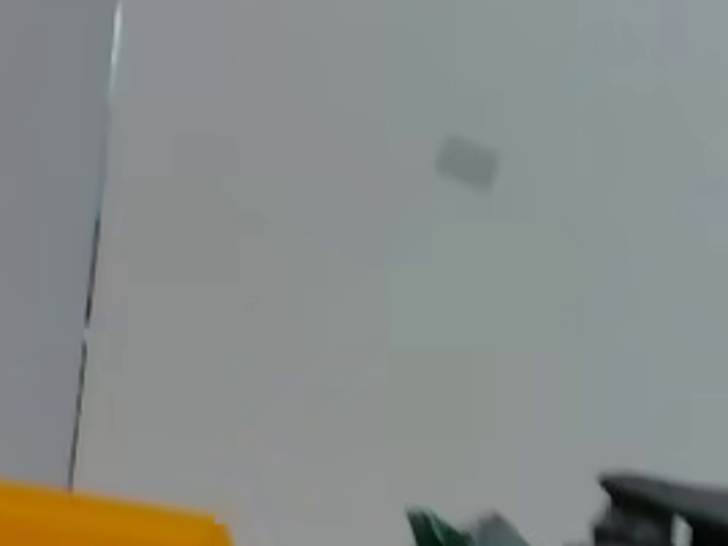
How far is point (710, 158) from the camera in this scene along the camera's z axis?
0.824 meters

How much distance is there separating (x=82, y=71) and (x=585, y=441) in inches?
12.78

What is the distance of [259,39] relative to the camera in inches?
34.58

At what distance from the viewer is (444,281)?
85.6cm

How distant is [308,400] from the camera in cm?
87.4

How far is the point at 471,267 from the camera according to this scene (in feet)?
2.797

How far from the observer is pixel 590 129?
0.838 meters

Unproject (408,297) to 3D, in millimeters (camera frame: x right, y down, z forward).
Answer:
(23, 13, 860)

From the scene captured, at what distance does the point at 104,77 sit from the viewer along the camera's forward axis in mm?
895

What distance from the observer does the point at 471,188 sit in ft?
2.796

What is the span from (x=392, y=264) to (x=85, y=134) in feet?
0.585

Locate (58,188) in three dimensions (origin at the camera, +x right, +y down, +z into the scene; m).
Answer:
(-0.159, -0.044, 0.861)

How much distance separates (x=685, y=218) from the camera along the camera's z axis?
82.7 centimetres

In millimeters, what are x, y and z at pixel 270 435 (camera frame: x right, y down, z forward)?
(-50, 87, 879)

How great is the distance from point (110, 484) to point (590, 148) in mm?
317

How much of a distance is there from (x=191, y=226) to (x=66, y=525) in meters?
0.341

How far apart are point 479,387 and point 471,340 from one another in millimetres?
24

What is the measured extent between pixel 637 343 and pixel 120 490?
0.290 m
